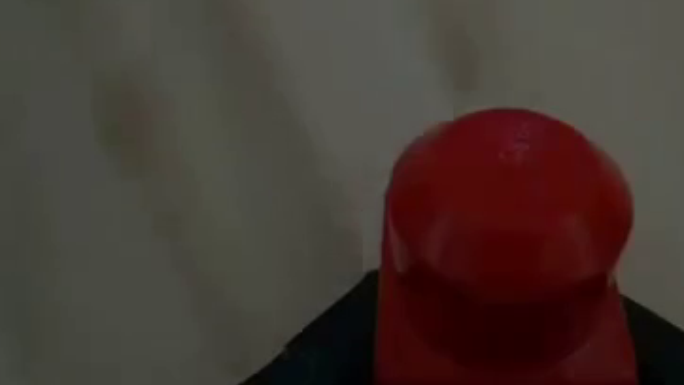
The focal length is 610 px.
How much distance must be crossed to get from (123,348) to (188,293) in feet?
0.072

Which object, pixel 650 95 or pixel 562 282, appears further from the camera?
pixel 650 95

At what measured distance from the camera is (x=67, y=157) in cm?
17.9

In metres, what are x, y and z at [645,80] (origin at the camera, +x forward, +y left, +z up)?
(0.163, -0.085, 0.032)

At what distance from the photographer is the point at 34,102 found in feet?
0.594

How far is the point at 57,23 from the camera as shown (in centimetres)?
18.2

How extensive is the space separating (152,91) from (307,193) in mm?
51

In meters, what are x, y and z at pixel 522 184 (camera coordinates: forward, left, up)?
(0.063, -0.019, 0.001)

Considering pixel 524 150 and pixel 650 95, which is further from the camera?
pixel 650 95

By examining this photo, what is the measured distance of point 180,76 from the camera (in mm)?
177

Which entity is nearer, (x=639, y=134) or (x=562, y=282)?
(x=562, y=282)

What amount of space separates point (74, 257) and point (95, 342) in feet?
0.077

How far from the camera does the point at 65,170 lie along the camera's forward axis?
17.8 cm

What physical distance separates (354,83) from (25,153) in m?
0.091

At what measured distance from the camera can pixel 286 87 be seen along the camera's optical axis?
174 mm

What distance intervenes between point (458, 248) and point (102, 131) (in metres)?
0.141

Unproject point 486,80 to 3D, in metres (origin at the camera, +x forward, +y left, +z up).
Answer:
(0.168, -0.041, 0.031)

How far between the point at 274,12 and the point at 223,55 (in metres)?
0.019

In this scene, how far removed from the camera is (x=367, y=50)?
172 mm

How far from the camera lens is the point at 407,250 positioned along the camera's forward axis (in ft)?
0.217

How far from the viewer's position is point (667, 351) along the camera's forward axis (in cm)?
6.9
